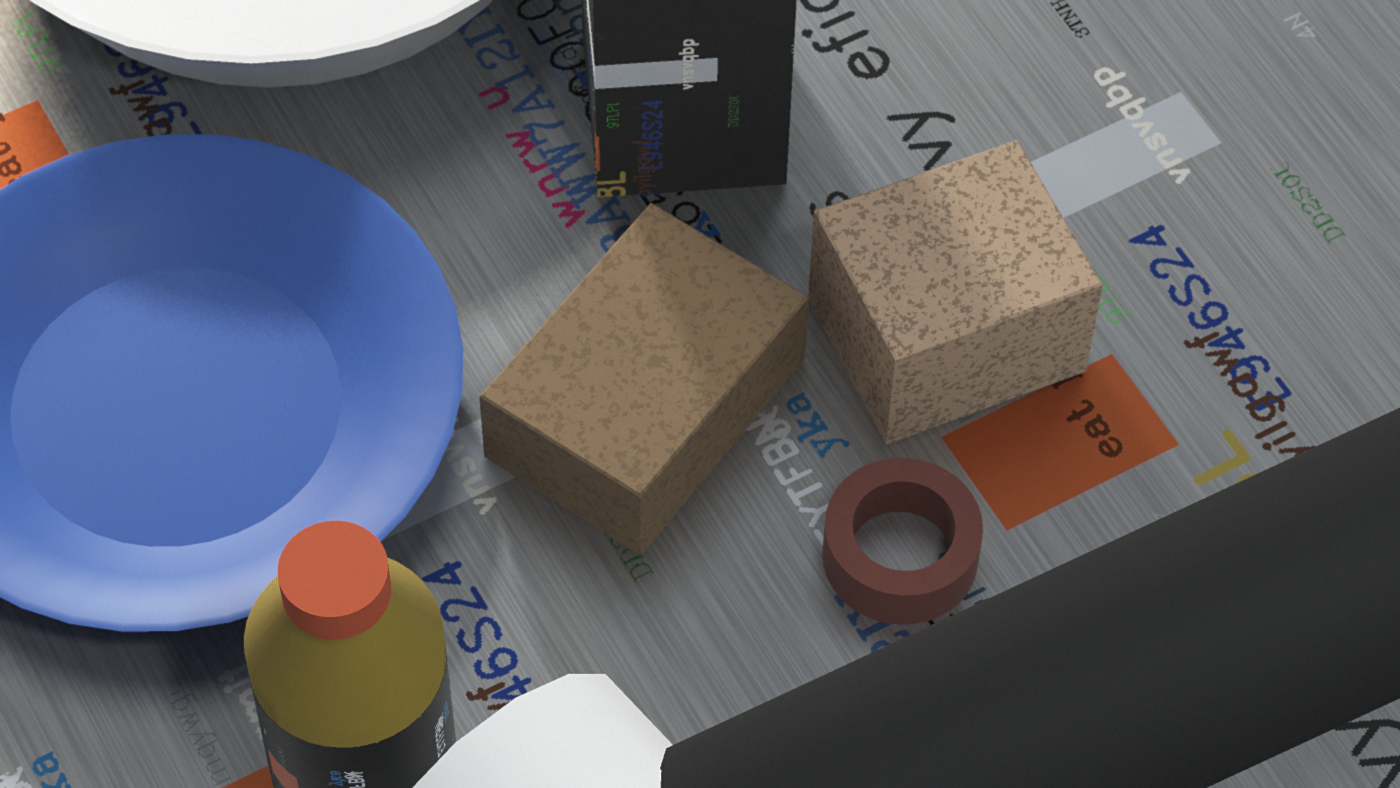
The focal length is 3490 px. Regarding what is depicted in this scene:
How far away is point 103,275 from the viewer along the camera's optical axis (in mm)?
1145

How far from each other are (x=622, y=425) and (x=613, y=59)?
119 mm

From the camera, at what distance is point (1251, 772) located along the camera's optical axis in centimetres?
106.0

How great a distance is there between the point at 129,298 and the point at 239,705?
154 millimetres

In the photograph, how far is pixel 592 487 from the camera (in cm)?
108.2

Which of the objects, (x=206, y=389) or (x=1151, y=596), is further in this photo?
(x=206, y=389)

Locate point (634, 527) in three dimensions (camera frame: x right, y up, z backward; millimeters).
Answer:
(-20, -42, -1084)

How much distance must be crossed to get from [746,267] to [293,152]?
15.9 cm

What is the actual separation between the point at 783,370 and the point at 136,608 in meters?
0.220

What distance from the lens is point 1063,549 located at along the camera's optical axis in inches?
43.32

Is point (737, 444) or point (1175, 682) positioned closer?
point (1175, 682)

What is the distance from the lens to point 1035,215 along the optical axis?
3.624 ft

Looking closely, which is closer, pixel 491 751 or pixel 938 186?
pixel 491 751

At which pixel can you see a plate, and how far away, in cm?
[206,374], 112.7 cm

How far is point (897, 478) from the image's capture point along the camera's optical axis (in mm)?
1091

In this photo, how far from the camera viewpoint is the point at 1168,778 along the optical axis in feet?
2.286

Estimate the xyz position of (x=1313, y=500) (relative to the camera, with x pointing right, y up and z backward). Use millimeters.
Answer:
(122, -21, -695)

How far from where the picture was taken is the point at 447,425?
3.593 ft
